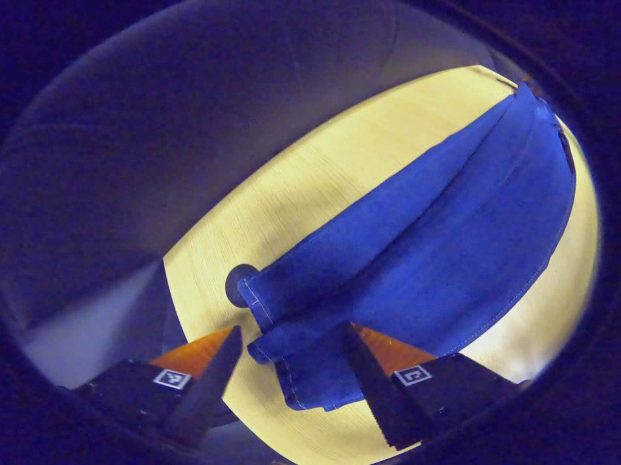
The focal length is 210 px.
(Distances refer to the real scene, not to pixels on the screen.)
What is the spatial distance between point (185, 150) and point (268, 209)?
12.7 cm

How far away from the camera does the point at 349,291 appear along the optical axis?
0.188 metres

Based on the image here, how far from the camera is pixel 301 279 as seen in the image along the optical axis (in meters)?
0.204

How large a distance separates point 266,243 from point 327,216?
78 mm

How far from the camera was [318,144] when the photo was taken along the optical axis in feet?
0.840

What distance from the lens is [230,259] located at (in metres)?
0.242

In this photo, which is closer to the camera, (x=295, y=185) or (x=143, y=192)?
(x=143, y=192)

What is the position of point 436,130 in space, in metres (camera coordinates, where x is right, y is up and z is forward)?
(0.184, 0.163, 0.220)

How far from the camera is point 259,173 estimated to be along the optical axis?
0.855ft

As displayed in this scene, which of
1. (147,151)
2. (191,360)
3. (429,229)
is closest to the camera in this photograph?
(191,360)

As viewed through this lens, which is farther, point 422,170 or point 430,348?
point 422,170

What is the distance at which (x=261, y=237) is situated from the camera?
0.786 ft

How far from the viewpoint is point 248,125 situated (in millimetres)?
175

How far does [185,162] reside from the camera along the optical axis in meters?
0.161

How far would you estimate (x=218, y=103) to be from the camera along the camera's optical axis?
0.127 meters

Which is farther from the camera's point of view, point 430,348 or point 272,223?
point 272,223

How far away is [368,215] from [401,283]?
0.272 ft

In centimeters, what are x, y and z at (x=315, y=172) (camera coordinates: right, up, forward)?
(0.8, 8.4, 24.7)

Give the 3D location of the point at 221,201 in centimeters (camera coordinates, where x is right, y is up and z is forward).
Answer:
(-12.1, 4.9, 26.2)

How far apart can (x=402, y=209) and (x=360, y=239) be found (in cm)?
5.8

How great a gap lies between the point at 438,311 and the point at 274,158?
0.277 meters

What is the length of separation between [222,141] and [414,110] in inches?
11.28

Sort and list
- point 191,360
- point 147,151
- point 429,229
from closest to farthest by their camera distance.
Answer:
1. point 191,360
2. point 147,151
3. point 429,229
